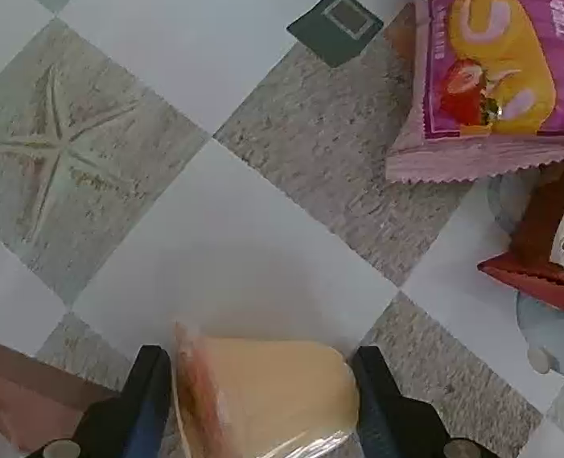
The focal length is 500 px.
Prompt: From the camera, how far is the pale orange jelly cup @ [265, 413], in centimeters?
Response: 9.0 centimetres

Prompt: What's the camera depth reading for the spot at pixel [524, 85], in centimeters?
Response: 10.5 centimetres

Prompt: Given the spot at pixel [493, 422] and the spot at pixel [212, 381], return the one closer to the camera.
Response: The spot at pixel [212, 381]

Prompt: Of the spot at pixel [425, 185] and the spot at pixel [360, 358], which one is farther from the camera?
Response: The spot at pixel [425, 185]

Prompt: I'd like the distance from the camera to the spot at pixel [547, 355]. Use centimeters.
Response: 13.3 centimetres

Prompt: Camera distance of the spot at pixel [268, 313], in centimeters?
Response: 12.7 centimetres

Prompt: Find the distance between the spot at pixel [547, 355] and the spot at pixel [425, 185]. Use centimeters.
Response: 6.5 centimetres

